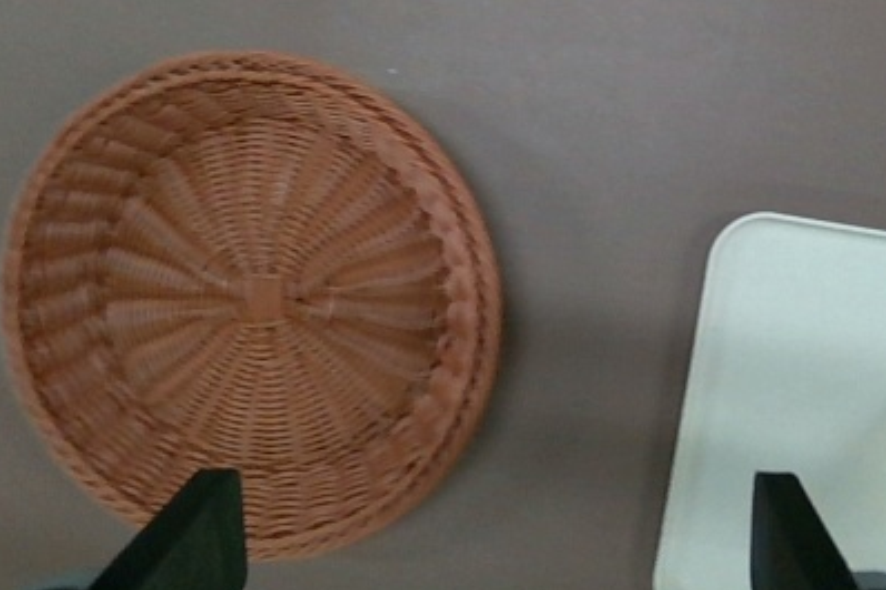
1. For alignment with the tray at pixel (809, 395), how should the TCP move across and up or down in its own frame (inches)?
It's 6.4 in to the right and 4.9 in down.
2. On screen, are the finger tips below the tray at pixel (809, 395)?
Yes.
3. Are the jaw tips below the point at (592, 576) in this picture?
No.
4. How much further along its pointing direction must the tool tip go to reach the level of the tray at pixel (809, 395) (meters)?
Around 0.351 m forward.
